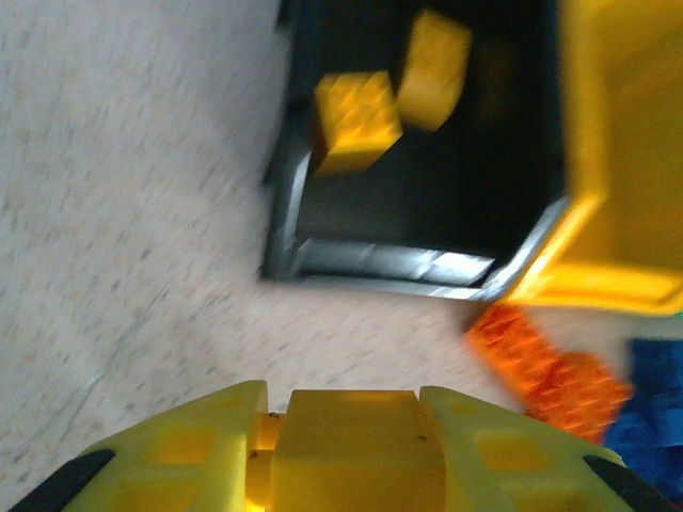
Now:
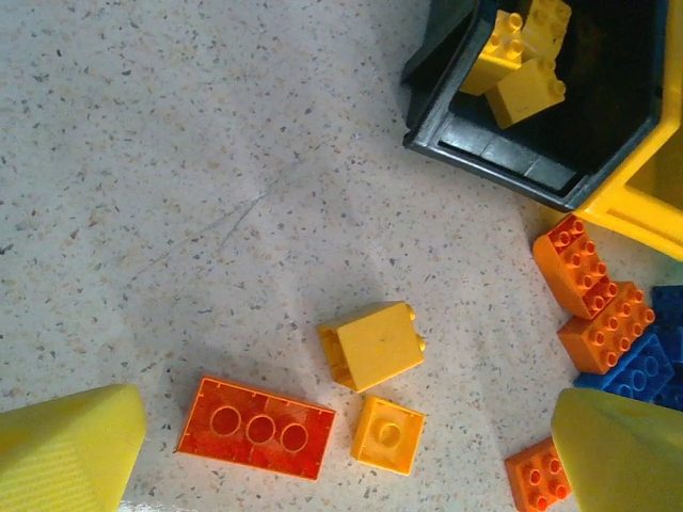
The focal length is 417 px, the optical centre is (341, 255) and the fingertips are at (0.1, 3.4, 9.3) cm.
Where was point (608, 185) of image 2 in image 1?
[534, 266]
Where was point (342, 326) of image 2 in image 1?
out of view
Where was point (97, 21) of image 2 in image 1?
out of view
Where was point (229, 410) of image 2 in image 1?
out of view
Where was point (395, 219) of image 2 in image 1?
[278, 356]
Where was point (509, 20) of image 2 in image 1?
[370, 84]
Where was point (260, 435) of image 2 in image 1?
out of view
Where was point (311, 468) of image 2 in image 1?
out of view
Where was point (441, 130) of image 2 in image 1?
[298, 258]
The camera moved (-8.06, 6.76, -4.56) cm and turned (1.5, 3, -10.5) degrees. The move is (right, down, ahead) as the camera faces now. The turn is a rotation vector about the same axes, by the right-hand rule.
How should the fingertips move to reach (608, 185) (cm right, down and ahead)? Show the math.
Match in image 1: (534, 266)
Lens distortion: small
Corrected for the turn = (534, 266) rotated by (-1.5, -3, 10.5) degrees = (503, 309)
Shift in y = 309 - 185 = 124 px
Pixels from centre = 309 - 255 = 54 px
Depth = (focal length * move down - pixels from centre * move ahead) / shift = (417 * 6.76 - 54 * (-4.56)) / 124 = (2818.92 - (-246.24)) / 124 = 3065.16 / 124 = 24.7 cm
Right of the camera: about 16.0 cm
Down from the camera: about -4.2 cm
From the fingertips = (right, down, depth) - fingertips = (16.0, -4.2, 24.7) - (0.1, 3.4, 9.3) = (15.9, -7.6, 15.4) cm
Is that point where the fingertips would close? no
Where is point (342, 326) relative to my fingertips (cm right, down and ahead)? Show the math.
Match in image 1: out of view, so can't triangulate
Depth by eye: about 19.2 cm
Right of the camera = (x - centre x) * depth / focal length = (342 - 341) * 19.2 / 417 = 0.0 cm
Down from the camera = (y - centre y) * depth / focal length = (326 - 255) * 19.2 / 417 = 3.3 cm
From the fingertips = (right, down, depth) - fingertips = (0.0, 3.3, 19.2) - (0.1, 3.4, 9.3) = (-0.1, -0.1, 9.9) cm
Is that point where the fingertips would close? no
